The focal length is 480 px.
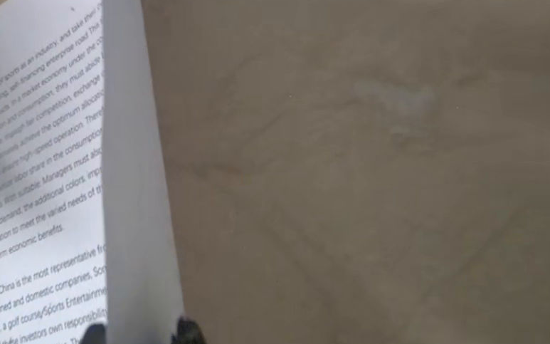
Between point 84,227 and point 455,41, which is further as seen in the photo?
point 84,227

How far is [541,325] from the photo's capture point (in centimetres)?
13.2

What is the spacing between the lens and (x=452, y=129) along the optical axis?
0.453ft

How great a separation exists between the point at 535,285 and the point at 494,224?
13mm

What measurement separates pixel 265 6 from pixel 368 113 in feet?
0.148

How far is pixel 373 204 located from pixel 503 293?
0.031 m

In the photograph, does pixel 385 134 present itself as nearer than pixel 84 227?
Yes

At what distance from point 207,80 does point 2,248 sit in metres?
0.113

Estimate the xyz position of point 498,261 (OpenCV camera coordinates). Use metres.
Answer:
(0.048, 0.017, 0.135)

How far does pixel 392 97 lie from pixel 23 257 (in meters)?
0.148

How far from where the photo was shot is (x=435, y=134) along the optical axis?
0.139m

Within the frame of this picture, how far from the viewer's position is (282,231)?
0.151 m

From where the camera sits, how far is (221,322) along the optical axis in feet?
0.512

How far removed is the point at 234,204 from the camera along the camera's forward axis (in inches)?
6.13

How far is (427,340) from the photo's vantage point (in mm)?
139

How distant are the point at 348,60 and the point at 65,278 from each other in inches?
4.89

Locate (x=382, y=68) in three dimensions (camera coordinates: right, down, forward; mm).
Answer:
(28, -27, 143)

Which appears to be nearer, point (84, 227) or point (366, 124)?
point (366, 124)

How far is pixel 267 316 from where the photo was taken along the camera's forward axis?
0.151m

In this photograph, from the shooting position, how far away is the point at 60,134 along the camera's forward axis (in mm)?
181

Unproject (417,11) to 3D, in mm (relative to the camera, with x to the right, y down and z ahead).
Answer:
(37, -41, 141)
